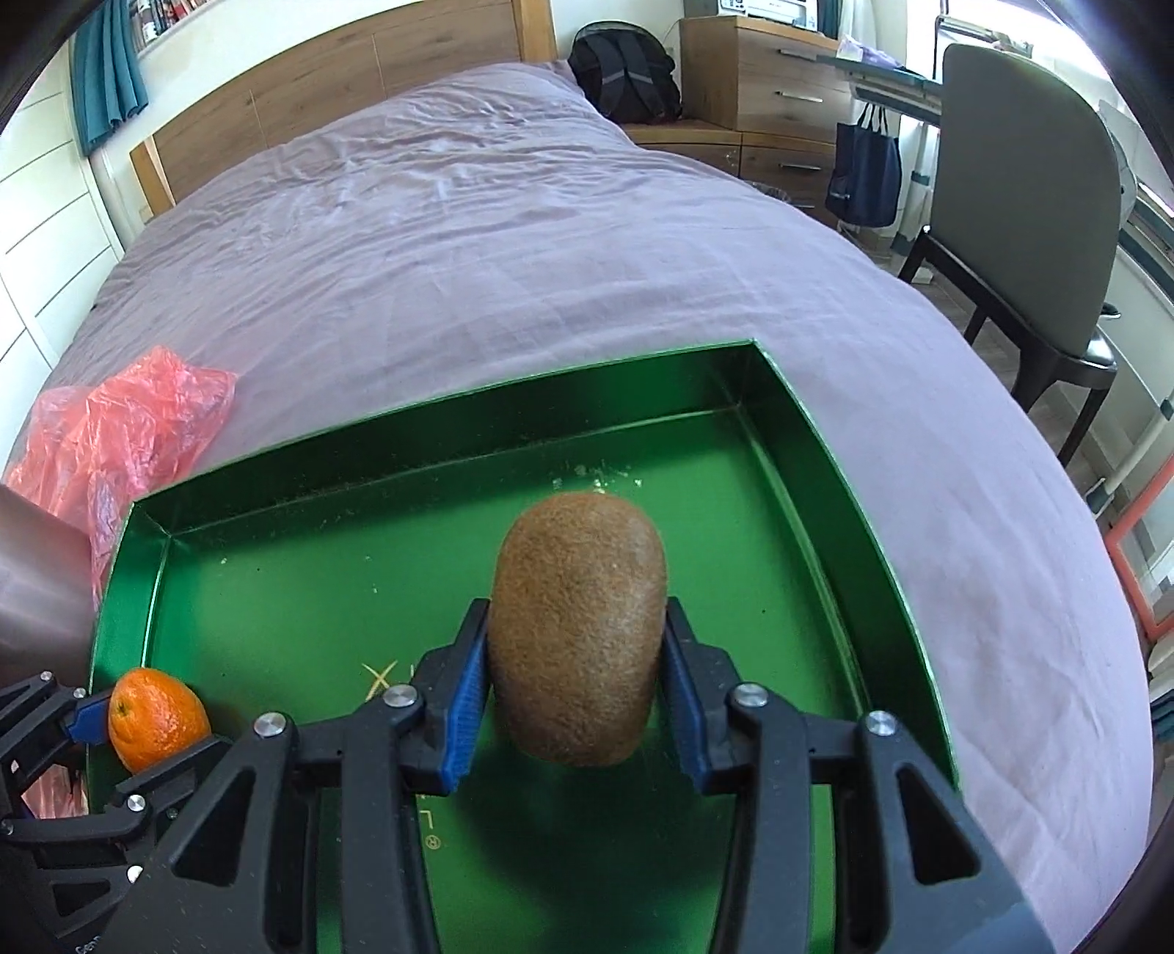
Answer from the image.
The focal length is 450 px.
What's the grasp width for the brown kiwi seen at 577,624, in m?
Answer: 0.040 meters
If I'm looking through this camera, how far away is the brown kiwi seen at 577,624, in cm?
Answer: 9.2 centimeters
